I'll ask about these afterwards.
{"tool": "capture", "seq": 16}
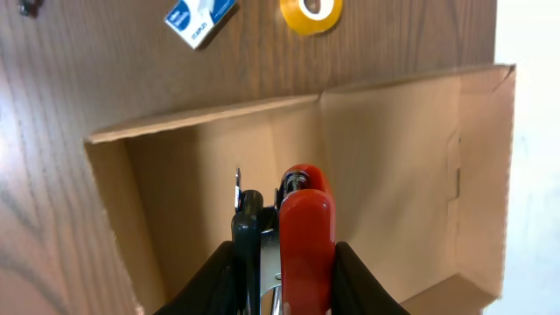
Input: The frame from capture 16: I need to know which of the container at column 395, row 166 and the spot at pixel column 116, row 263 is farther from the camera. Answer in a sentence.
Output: I'd go with the spot at pixel column 116, row 263.
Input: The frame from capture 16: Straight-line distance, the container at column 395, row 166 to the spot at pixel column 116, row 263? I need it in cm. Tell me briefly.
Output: Estimated: 25.4 cm.
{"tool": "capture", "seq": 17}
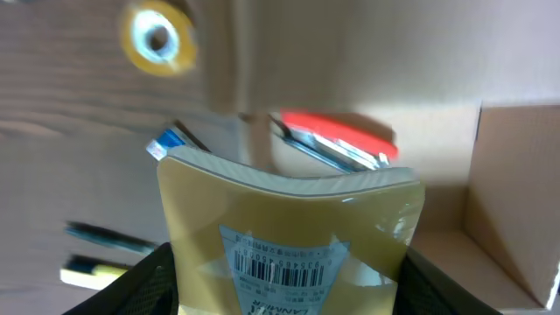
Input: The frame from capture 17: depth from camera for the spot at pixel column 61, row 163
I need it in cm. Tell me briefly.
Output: About 28.0 cm from the camera.
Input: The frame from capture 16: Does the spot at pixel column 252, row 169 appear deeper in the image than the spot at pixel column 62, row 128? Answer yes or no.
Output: Yes.
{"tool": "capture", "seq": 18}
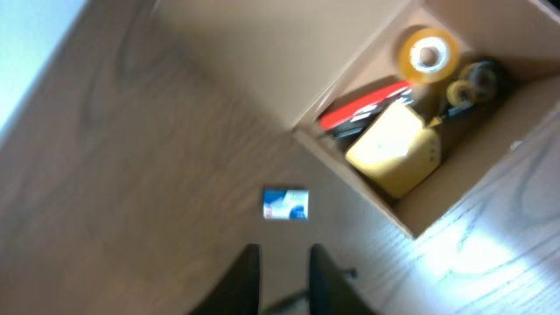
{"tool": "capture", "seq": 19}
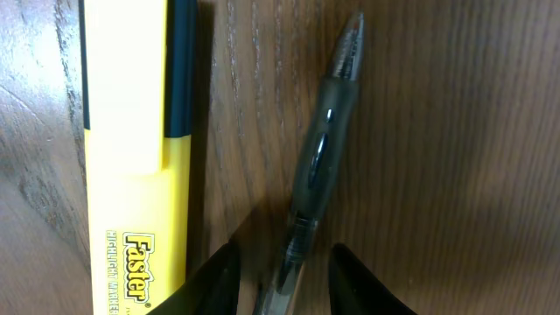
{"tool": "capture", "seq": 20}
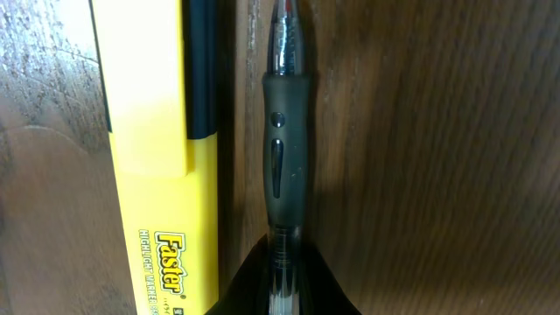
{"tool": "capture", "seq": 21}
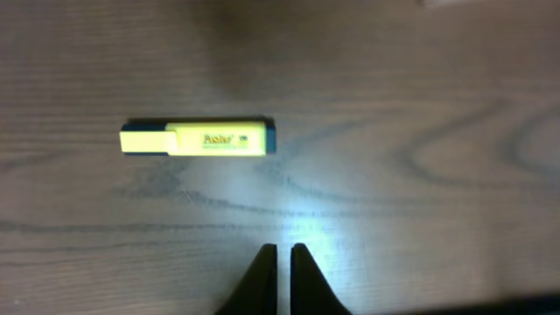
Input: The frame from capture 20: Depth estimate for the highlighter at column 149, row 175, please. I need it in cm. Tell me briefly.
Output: Roughly 6.4 cm from the viewpoint.
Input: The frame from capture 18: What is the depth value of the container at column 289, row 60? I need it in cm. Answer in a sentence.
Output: The container at column 289, row 60 sits about 23.6 cm away.
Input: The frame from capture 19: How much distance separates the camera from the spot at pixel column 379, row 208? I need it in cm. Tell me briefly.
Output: 9.8 cm.
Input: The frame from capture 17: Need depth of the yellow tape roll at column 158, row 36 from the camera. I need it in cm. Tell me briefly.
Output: 22.7 cm, roughly.
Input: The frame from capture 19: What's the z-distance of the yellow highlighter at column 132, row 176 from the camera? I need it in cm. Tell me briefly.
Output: Maybe 6.9 cm.
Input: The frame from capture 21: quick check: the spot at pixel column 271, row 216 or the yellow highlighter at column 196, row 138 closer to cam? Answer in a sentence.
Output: The yellow highlighter at column 196, row 138 is closer to the camera.
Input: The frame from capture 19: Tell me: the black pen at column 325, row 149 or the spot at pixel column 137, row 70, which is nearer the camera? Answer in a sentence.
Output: The spot at pixel column 137, row 70 is closest.
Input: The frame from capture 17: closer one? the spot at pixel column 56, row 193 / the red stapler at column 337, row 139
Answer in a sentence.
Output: The red stapler at column 337, row 139 is nearer.
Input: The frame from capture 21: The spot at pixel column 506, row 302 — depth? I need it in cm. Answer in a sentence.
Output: It's 28.7 cm away.
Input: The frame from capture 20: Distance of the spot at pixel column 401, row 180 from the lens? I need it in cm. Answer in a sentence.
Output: It's roughly 8.4 cm from the lens.
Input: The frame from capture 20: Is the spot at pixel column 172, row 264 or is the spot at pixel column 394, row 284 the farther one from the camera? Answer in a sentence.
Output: My answer is the spot at pixel column 394, row 284.
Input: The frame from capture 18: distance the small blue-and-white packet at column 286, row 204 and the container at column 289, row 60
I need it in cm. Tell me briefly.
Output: Roughly 16.7 cm in a straight line.
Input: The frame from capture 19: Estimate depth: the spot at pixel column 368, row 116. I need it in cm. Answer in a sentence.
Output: The depth is 8.7 cm.
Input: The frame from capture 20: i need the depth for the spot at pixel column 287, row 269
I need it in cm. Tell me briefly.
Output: Estimated at 8.4 cm.
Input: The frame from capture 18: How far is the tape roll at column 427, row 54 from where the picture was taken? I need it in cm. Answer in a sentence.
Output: The tape roll at column 427, row 54 sits about 30.0 cm away.
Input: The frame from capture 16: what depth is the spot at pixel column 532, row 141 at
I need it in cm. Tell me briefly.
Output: 36.2 cm.
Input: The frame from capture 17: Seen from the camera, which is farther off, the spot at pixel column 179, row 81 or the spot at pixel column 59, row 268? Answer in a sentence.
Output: The spot at pixel column 59, row 268 is further away.
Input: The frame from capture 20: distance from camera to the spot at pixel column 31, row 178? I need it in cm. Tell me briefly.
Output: 8.0 cm or so.
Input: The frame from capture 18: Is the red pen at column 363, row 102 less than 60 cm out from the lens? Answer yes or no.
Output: Yes.
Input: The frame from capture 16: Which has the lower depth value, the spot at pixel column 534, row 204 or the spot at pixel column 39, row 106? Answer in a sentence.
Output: That would be the spot at pixel column 39, row 106.
